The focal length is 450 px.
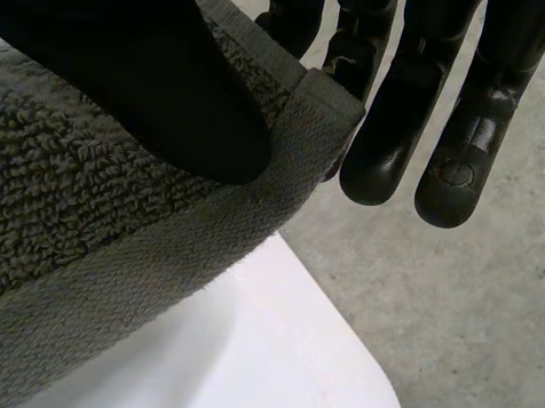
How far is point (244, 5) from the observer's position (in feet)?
1.54

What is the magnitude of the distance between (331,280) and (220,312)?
0.790ft

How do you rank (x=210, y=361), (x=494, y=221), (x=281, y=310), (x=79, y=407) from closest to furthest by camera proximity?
(x=79, y=407) → (x=210, y=361) → (x=281, y=310) → (x=494, y=221)

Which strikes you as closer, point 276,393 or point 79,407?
point 79,407

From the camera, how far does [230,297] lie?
313 mm

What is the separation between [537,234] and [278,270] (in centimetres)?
27.6

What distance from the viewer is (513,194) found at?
17.82 inches

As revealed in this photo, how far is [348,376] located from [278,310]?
10.4 centimetres

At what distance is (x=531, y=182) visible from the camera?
44.7cm

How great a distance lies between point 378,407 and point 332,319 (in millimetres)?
97

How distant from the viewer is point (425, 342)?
0.50 meters

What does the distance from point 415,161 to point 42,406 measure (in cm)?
40.0

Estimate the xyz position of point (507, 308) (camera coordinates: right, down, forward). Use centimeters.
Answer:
(25.9, 11.5, 47.5)

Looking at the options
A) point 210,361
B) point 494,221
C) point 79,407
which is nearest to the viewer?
point 79,407

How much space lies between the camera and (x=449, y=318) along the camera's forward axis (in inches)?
19.29

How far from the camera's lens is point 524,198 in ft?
1.48

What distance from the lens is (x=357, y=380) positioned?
0.42 m

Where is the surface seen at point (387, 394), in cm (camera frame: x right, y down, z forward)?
(12.3, 20.5, 46.9)

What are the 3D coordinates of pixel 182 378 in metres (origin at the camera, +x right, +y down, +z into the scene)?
(-0.043, 0.084, 0.218)

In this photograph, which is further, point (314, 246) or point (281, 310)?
point (314, 246)

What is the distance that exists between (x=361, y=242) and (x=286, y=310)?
148 millimetres

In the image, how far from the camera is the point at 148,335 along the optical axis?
218 mm
